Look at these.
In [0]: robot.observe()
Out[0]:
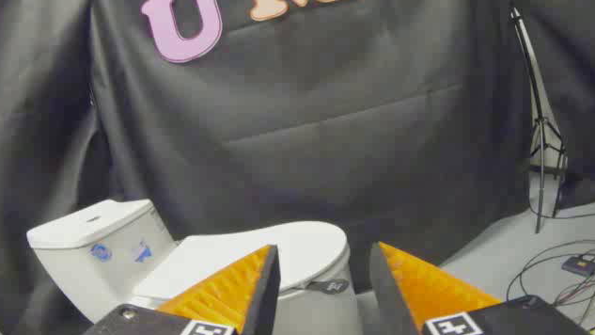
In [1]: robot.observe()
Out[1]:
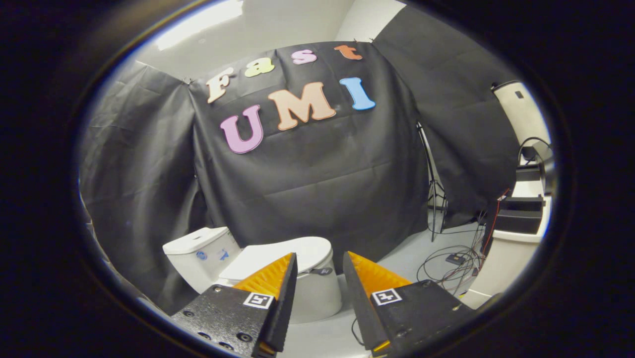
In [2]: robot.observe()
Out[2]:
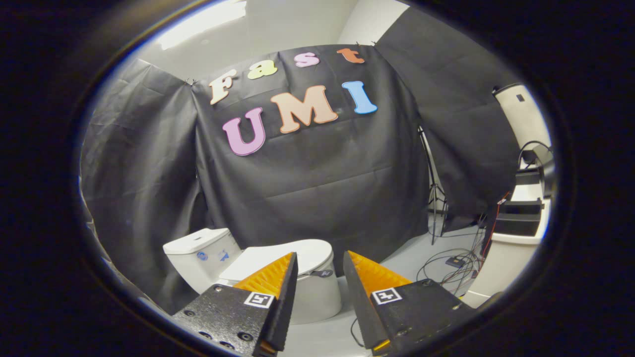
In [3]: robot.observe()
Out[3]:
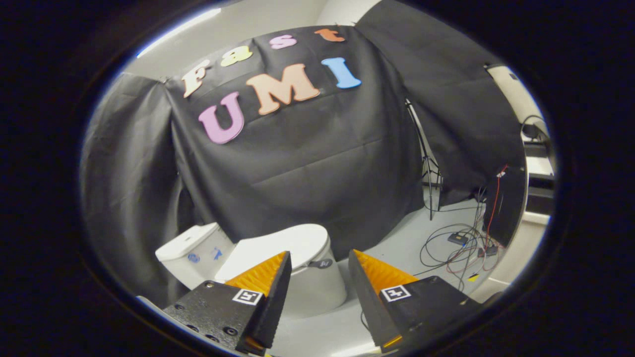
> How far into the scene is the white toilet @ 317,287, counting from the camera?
approximately 12.4 inches
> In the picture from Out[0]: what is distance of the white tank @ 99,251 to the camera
approximately 15.4 inches
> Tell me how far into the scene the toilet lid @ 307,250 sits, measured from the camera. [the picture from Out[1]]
approximately 17.9 inches
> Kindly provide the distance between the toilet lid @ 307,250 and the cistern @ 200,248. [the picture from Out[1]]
approximately 13.3 inches
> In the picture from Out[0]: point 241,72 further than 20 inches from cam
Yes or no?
yes
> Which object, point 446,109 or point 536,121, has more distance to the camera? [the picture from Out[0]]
point 536,121
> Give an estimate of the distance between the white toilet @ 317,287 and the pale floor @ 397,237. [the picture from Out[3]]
approximately 27.6 inches
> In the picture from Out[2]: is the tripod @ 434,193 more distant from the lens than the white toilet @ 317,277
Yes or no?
yes
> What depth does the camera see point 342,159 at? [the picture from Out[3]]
approximately 31.5 inches
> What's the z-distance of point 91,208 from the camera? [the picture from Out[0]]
approximately 21.5 inches
